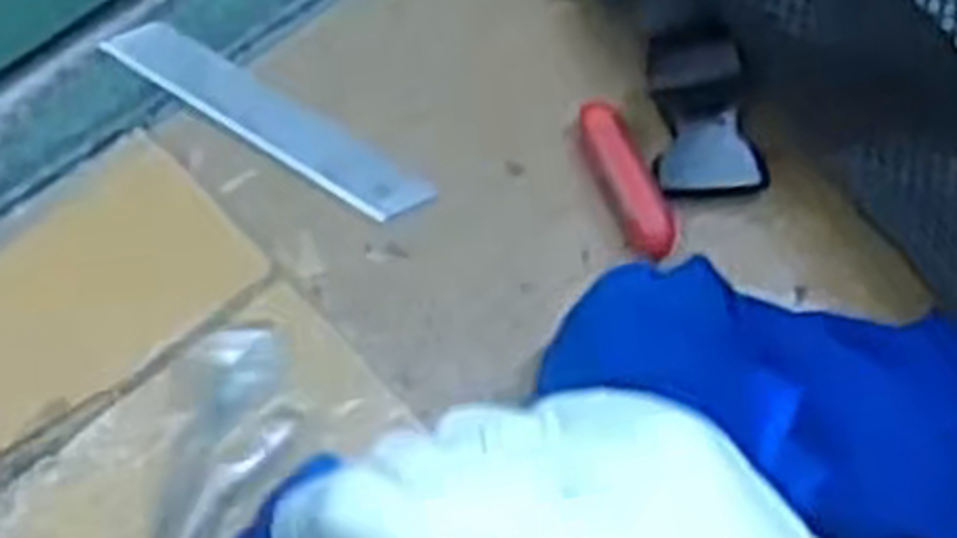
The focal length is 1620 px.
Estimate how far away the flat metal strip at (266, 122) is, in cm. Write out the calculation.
Edge pixels: (124, 33), (417, 209)
Physical span: about 10.1 cm
Apparent span = sqrt((417 - 124)^2 + (209 - 33)^2) = 342 px
Depth = focal length * physical span / apparent span = 1620 * 10.1 / 342 = 47.8 cm
